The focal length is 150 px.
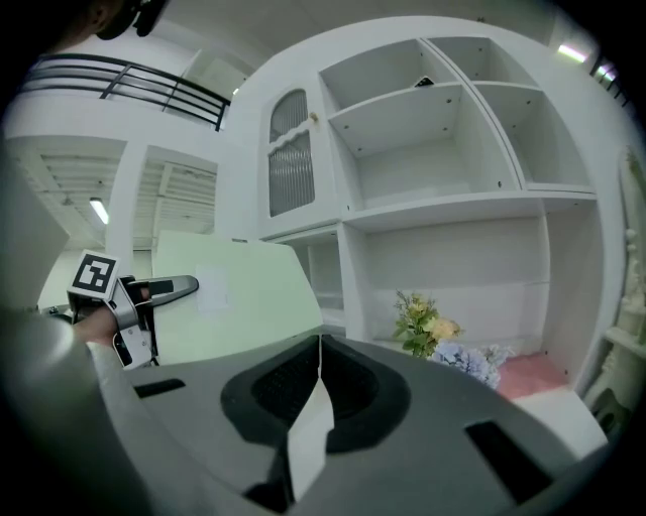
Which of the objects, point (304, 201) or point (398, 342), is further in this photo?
point (398, 342)

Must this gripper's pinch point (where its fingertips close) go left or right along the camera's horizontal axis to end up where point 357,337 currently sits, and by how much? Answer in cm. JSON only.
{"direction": "right", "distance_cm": 10.6}

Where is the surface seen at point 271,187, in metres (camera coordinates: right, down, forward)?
(-0.172, -0.238, 0.461)

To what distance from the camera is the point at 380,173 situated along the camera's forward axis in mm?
518

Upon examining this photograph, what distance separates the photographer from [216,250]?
257mm

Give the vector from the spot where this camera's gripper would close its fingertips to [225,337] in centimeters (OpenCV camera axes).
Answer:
(-15.0, 7.2, 10.0)

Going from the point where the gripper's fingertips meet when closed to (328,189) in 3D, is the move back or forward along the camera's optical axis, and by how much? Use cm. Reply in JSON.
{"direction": "forward", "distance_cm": 24.1}

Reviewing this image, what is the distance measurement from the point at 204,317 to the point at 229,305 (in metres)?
0.047

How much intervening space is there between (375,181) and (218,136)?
193.3cm

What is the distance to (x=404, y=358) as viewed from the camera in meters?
0.069

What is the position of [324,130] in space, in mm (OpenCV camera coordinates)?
(4, -357, 345)

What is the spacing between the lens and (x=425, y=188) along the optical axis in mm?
442

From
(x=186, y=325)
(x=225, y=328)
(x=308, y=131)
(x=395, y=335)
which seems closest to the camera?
(x=186, y=325)

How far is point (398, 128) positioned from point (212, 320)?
69.6 centimetres

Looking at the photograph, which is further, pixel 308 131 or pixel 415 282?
pixel 415 282

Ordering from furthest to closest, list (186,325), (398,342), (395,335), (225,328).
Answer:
(398,342) → (395,335) → (225,328) → (186,325)

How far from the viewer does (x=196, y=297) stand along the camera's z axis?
0.198 m

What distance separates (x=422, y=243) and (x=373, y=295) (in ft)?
0.848

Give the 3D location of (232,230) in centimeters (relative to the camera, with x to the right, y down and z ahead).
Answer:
(-70.6, -23.3, 108.0)

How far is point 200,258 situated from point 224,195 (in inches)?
50.73

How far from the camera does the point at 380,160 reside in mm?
512

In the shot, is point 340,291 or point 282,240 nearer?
point 282,240

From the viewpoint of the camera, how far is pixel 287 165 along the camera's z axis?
42.1 cm

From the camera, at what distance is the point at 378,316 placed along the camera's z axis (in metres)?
0.551

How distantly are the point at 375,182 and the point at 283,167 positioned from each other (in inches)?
13.50

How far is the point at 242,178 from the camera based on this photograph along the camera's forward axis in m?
0.998

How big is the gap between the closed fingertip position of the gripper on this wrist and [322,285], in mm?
549
